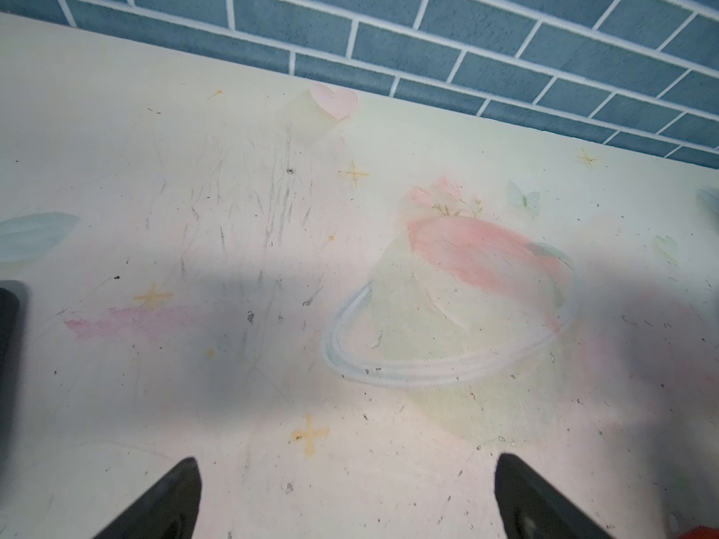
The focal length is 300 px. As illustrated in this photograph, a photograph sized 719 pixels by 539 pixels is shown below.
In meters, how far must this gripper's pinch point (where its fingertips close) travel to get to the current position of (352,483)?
0.117

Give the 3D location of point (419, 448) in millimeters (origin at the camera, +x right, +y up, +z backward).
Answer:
(41, -117, -204)

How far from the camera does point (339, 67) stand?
1.213 ft

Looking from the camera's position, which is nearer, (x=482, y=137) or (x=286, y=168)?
(x=286, y=168)

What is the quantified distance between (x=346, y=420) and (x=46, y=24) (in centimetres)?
43.1

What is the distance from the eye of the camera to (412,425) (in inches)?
8.26

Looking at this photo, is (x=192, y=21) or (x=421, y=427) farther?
(x=192, y=21)

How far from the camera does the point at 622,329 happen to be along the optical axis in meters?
0.305

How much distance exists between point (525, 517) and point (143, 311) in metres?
0.227

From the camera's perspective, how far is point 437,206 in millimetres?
314

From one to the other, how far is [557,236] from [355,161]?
0.233m

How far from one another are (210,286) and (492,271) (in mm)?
248

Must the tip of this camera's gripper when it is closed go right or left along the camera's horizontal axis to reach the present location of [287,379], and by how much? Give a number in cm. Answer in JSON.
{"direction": "left", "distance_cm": 4.5}

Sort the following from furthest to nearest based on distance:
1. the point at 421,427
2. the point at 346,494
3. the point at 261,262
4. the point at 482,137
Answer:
the point at 482,137 → the point at 261,262 → the point at 421,427 → the point at 346,494

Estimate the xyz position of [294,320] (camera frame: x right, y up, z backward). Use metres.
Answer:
(-0.049, -0.036, -0.221)

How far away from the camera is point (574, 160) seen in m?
0.419

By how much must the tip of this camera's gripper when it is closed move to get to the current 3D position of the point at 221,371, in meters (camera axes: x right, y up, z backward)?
(-0.087, -0.005, -0.103)

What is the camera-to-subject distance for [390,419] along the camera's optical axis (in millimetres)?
208

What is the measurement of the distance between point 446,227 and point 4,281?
0.338 m

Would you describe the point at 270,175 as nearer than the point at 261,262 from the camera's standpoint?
No

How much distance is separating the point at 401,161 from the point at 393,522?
29.7 cm

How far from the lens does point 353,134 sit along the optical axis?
0.331 metres

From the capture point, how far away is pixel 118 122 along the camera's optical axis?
0.856ft

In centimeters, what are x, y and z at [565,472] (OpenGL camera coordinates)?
(15.5, -14.3, -22.3)

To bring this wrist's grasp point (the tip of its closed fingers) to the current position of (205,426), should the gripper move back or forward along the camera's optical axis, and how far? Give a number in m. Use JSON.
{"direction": "forward", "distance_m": 0.087}

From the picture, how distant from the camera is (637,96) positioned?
0.432 m

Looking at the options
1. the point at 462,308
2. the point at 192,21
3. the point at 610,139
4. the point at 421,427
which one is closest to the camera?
the point at 421,427
